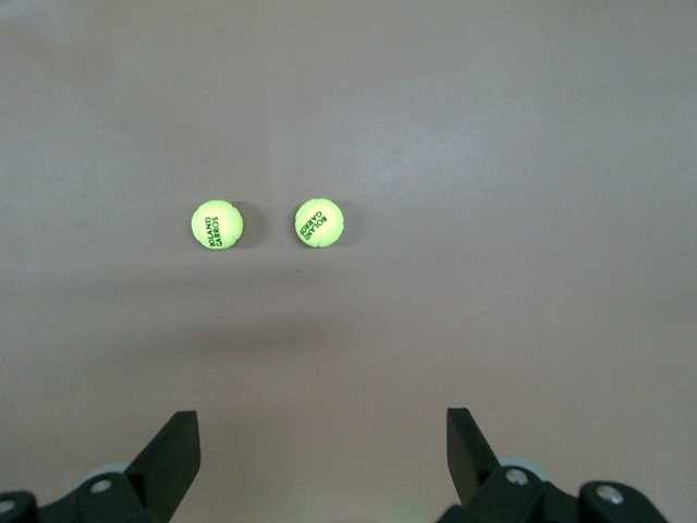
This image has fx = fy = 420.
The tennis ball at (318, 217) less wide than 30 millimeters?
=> no
